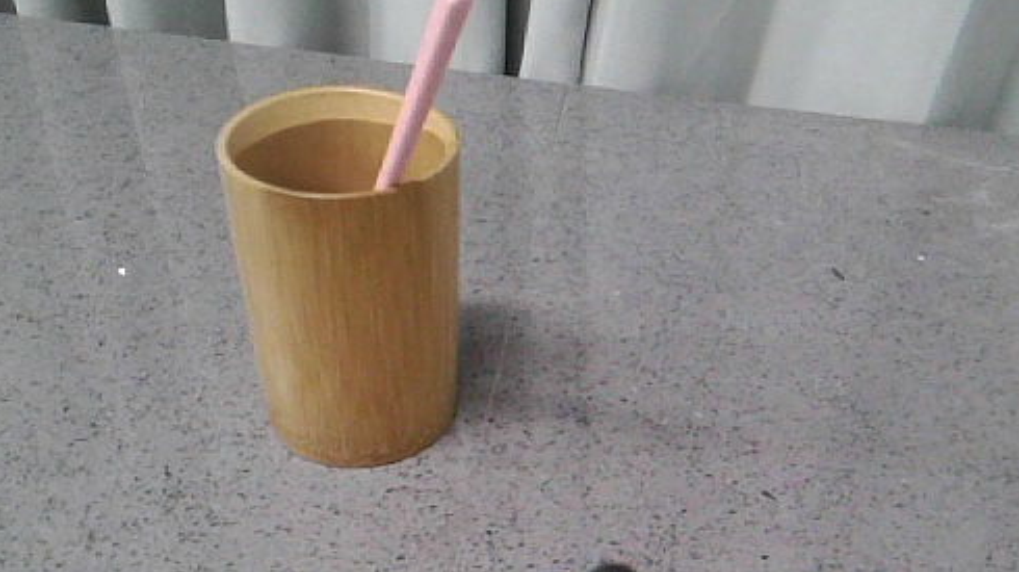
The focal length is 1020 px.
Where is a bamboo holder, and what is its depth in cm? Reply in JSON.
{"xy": [348, 267], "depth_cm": 34.6}
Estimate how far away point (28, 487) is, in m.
0.39
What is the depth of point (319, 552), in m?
0.38
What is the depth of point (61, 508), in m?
0.39
